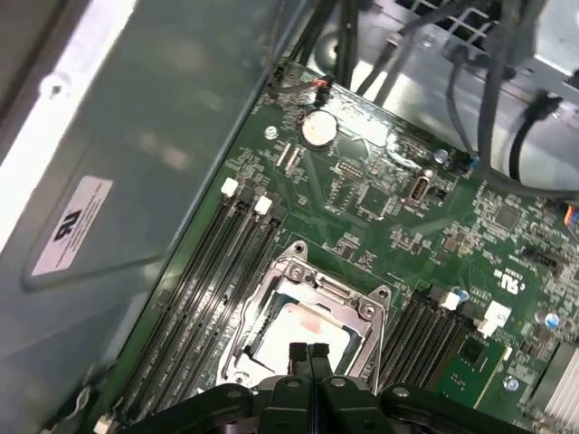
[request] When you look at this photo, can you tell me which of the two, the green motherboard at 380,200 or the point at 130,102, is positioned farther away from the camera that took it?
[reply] The green motherboard at 380,200
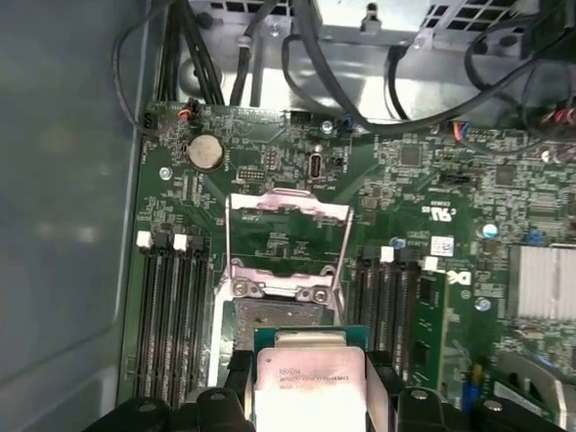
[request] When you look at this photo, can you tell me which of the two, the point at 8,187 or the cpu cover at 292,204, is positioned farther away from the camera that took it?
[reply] The cpu cover at 292,204
